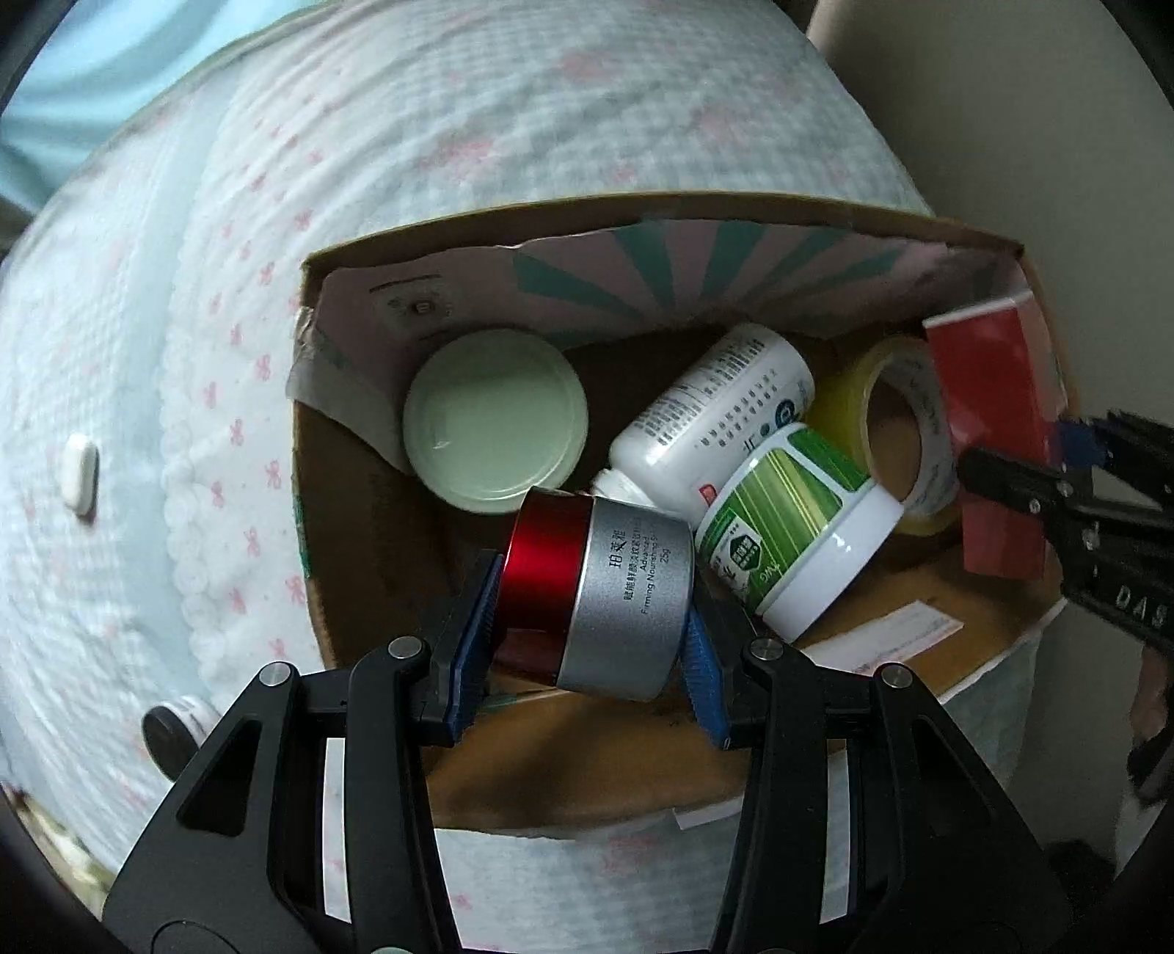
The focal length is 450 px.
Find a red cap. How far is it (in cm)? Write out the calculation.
Position in the image: (548, 544)
Endpoints: (501, 575), (576, 591)
Size in the image = √((576 - 501)² + (591 - 575)²) = 77 px
Real size ≈ 1.7 cm
Distance from the camera = focal length · real size / size in the image = 450 · 1.7 / 77 = 9.9 cm
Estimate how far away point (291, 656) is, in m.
0.18
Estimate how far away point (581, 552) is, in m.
0.10
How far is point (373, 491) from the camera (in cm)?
14.3
